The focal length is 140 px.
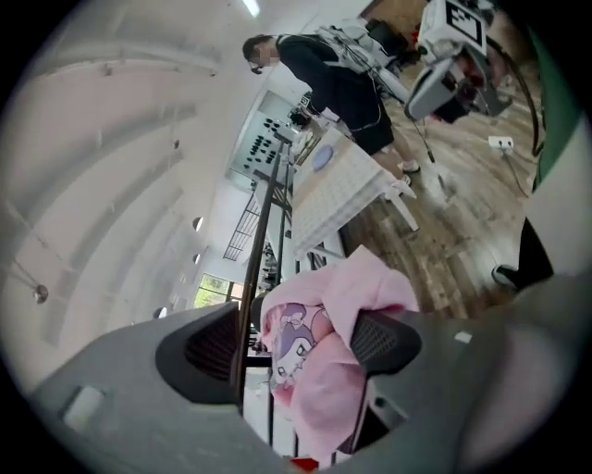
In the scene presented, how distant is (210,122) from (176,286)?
6615 millimetres

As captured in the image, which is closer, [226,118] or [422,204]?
[422,204]

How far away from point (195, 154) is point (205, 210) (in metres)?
2.571

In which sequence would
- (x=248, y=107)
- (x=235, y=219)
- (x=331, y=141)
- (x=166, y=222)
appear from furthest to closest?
(x=235, y=219), (x=166, y=222), (x=248, y=107), (x=331, y=141)

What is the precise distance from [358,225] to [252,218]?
17.649ft

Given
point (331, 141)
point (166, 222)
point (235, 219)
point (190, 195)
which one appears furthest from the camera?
point (235, 219)

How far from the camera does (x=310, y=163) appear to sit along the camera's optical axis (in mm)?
1460

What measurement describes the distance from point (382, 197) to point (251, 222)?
5.839 m

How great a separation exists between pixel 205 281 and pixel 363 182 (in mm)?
8897

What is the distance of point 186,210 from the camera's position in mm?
5392

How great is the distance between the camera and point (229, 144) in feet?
12.616

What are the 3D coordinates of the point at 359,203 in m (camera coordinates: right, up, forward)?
(0.365, 0.174, 0.740)

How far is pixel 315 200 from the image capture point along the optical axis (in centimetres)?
104.6

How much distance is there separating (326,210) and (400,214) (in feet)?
2.719

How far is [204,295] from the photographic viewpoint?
21.782ft

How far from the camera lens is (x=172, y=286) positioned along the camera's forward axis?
185.35 inches

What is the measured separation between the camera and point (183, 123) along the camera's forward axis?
2.646 metres

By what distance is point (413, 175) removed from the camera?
1085mm

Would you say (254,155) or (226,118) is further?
(254,155)

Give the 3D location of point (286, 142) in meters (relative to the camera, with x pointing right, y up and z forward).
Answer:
(-0.249, 2.637, 3.577)

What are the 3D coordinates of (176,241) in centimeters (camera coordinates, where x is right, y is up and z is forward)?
(-508.1, -31.4, 490.8)

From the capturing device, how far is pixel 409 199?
1.079m

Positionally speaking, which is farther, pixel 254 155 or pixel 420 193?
pixel 254 155
